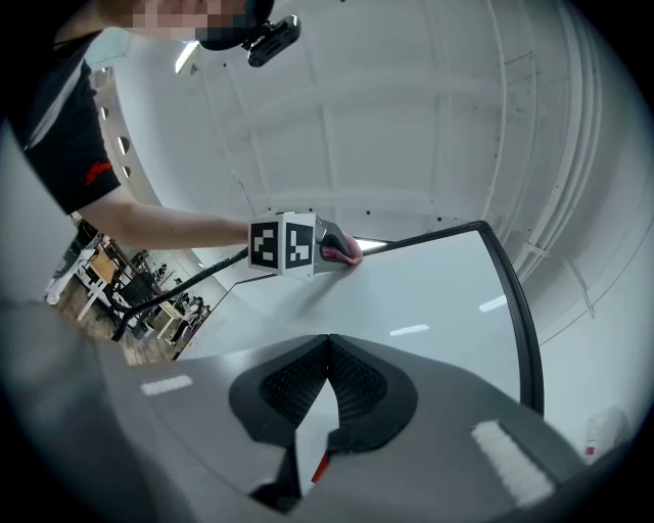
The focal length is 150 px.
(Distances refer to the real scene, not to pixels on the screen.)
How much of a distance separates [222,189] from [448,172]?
438.9 centimetres

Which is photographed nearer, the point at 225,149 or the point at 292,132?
the point at 292,132

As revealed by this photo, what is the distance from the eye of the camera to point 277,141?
6.818ft

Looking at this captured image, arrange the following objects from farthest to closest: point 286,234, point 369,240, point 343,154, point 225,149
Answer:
point 225,149 > point 343,154 > point 369,240 > point 286,234

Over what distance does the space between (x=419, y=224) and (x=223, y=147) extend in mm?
4091

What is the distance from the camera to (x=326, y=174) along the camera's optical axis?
217.1 cm

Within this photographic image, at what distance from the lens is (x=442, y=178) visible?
4.900 feet

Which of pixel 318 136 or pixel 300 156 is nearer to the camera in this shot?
pixel 318 136

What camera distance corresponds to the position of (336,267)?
286 millimetres

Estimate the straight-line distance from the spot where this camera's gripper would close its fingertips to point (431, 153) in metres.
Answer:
2.205

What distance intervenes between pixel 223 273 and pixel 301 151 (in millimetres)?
3432

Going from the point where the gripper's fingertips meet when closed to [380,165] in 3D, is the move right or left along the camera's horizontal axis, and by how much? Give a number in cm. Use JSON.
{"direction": "right", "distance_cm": 69.5}

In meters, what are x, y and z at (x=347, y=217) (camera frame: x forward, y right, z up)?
(2.497, 0.330, 0.725)

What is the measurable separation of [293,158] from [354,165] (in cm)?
101.2

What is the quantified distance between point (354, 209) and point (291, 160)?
1310 mm

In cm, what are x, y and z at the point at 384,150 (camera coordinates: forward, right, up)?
(162.7, 70.8, 137.7)

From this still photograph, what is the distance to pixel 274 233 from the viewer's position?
0.496 ft

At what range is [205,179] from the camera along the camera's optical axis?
2.701 m

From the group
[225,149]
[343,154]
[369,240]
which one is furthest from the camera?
[225,149]

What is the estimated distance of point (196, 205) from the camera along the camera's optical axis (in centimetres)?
268.4

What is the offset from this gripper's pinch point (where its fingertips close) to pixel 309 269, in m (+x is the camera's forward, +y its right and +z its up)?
(0.081, -0.016, 0.043)

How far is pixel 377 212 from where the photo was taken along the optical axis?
2223 mm

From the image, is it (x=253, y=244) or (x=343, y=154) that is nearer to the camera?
(x=253, y=244)

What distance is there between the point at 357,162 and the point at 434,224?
1385mm

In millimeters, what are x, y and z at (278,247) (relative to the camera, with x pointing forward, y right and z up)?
(150, -50, 13)

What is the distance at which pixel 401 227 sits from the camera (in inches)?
86.48
